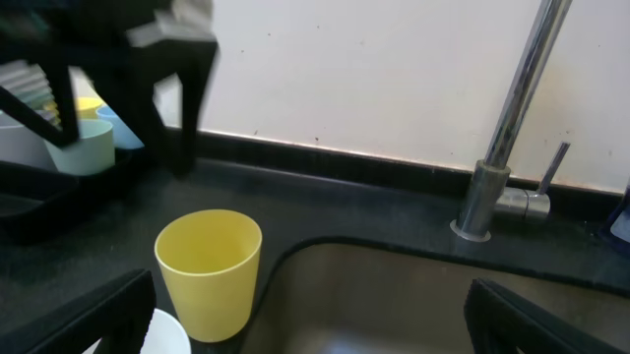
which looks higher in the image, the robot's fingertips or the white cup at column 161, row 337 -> the robot's fingertips
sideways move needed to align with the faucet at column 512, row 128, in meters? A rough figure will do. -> right by 0.21 meters
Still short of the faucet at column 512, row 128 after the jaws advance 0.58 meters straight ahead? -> no
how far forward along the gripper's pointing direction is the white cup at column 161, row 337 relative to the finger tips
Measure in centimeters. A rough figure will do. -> 4 centimeters
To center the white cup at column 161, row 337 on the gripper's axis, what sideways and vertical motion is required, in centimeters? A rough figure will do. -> left by 8 centimeters and down by 8 centimeters
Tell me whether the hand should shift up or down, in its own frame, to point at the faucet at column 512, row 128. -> down
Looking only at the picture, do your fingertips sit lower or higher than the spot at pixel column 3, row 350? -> higher
